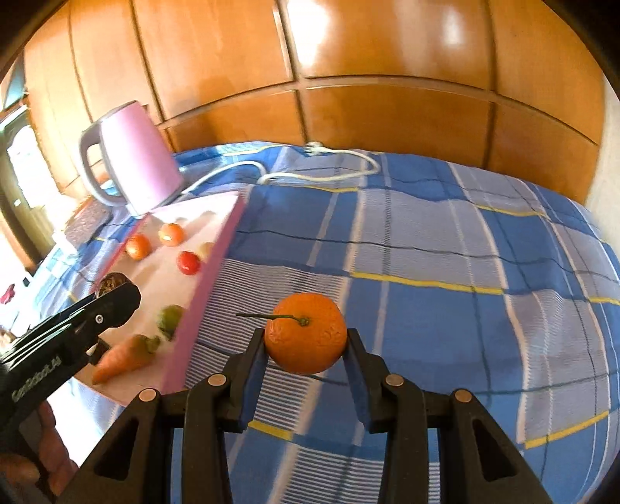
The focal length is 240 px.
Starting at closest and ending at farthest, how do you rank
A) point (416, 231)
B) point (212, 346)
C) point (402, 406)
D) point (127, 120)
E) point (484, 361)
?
1. point (402, 406)
2. point (484, 361)
3. point (212, 346)
4. point (416, 231)
5. point (127, 120)

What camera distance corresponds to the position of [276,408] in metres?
0.15

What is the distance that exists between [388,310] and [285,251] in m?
0.13

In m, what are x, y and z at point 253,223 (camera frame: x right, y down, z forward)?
(-0.068, -0.063, 0.309)

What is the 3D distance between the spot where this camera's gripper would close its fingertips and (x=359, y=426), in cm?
7.6

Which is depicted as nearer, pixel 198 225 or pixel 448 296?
pixel 448 296

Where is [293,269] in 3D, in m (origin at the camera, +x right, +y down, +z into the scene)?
(-0.012, -0.002, 0.244)

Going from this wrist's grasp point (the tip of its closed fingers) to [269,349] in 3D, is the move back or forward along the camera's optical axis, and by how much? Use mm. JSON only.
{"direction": "back", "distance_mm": 26}

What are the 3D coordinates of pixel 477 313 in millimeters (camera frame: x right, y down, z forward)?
(157, 39, 172)

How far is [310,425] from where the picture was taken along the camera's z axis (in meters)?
0.14

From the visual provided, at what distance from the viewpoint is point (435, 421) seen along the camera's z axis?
0.06 meters

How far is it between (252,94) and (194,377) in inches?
20.19

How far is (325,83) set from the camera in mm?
350

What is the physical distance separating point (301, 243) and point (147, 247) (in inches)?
8.89

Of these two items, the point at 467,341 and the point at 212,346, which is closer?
the point at 467,341

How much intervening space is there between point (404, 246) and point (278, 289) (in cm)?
14.2

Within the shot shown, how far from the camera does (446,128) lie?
0.34 meters

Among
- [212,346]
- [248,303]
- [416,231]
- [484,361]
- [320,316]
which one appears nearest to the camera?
[320,316]

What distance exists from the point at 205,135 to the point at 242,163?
0.16 meters

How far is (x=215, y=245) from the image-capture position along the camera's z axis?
0.24 meters

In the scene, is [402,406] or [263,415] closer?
[402,406]

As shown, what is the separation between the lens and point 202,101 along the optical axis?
416 mm

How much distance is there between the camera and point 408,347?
0.17m

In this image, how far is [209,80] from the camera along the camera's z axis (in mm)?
373

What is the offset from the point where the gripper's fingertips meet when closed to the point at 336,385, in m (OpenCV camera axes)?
(0.021, 0.045, 0.026)

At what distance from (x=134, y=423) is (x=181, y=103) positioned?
0.64 metres

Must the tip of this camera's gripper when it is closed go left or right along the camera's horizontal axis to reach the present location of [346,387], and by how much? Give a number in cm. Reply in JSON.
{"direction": "right", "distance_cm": 2.8}
